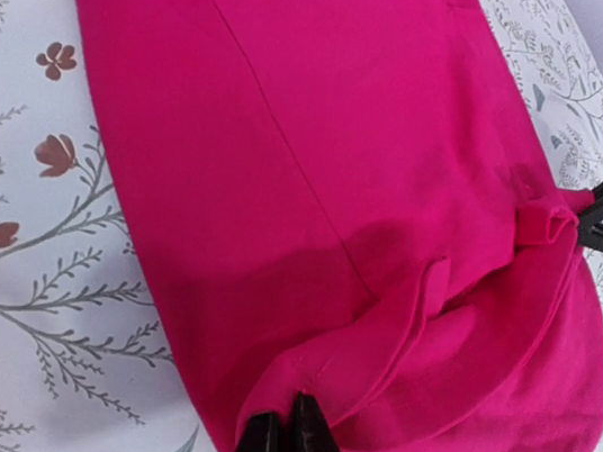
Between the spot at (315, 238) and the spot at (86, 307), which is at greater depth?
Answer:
The spot at (315, 238)
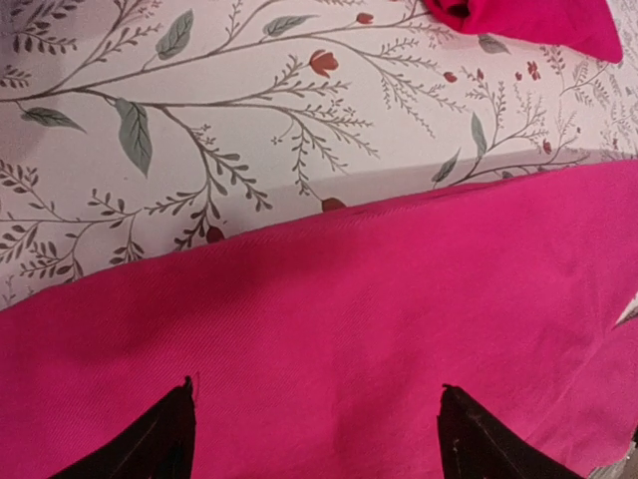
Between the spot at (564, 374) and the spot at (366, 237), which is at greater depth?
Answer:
The spot at (564, 374)
